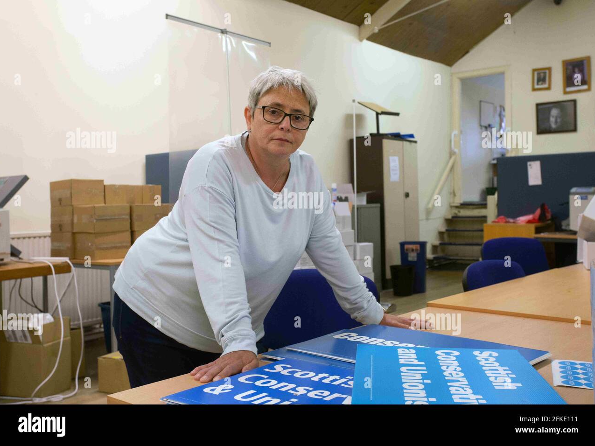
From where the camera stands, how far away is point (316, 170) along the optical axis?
5.41ft

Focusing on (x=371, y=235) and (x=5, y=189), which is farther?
(x=371, y=235)

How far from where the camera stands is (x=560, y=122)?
8479mm

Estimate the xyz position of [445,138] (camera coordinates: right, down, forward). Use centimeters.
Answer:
(248, -141, 936)

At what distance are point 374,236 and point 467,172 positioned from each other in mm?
3873

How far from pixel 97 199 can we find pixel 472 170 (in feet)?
26.0

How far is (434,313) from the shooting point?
1.82 meters

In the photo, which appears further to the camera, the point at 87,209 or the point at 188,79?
the point at 188,79

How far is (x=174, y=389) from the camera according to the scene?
3.37 feet

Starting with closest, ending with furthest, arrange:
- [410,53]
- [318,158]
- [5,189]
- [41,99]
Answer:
[5,189] < [41,99] < [318,158] < [410,53]

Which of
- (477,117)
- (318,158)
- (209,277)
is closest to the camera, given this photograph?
(209,277)

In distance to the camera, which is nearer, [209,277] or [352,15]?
[209,277]

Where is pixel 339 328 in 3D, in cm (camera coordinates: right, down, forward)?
(14, 35, 184)

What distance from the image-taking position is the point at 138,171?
4.94 m

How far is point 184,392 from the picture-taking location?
970 millimetres

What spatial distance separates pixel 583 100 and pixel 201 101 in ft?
20.8

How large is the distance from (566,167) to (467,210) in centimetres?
424

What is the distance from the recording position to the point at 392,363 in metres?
1.07

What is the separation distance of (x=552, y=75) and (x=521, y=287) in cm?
726

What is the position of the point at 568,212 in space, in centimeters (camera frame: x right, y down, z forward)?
(250, -10, 515)

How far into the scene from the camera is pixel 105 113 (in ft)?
15.5

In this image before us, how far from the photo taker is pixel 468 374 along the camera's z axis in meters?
1.00

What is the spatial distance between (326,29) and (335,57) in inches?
13.9
